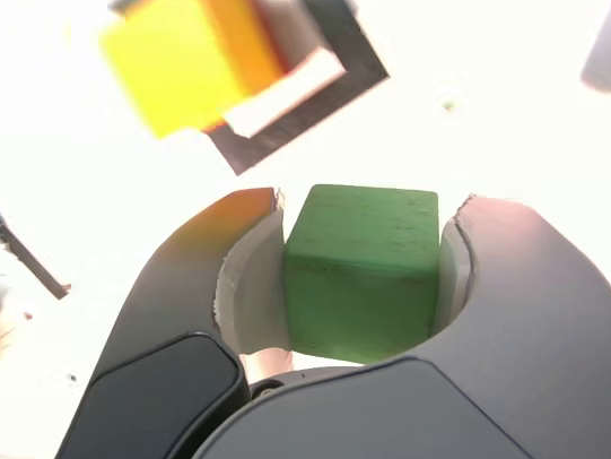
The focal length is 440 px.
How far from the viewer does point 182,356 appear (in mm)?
69

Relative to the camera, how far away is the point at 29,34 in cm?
23.2

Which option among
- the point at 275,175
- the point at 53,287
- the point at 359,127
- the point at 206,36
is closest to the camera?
the point at 206,36

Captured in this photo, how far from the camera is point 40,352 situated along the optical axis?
1.179 ft

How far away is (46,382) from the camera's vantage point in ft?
1.238

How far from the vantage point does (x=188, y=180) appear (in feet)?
0.824

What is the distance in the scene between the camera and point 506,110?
0.199 metres

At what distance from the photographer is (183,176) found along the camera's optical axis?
25.1cm

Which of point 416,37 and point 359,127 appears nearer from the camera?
point 416,37

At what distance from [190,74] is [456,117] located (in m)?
0.125

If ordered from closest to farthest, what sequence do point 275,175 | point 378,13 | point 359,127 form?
point 378,13 < point 359,127 < point 275,175

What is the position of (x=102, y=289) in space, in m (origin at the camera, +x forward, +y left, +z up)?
(0.308, 0.146, -0.043)

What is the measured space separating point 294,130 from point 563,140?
0.123 meters

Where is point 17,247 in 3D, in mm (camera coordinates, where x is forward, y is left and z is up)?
(308, 209, -13)

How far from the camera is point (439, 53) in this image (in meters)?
0.195

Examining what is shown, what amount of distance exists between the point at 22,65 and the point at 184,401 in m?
0.257

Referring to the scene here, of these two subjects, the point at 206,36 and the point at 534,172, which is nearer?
the point at 206,36

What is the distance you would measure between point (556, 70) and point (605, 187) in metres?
0.059

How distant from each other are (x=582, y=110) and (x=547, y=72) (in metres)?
0.023

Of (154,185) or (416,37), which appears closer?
(416,37)

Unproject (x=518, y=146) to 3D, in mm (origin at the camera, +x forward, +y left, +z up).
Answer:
(205, -97, 38)

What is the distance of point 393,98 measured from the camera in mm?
207

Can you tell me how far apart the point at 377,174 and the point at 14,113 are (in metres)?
0.219
